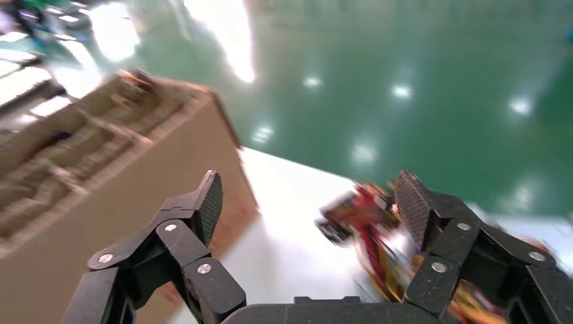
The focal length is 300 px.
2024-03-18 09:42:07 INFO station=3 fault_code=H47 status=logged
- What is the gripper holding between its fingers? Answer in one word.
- Nothing
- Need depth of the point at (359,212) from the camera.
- 30.2 centimetres.
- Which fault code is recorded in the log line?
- Fault code H47
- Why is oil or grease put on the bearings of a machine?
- It reduces friction and wear so that the parts move smoothly.
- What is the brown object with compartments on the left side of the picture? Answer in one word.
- Box
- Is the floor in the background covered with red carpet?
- No, the floor is shiny and green.
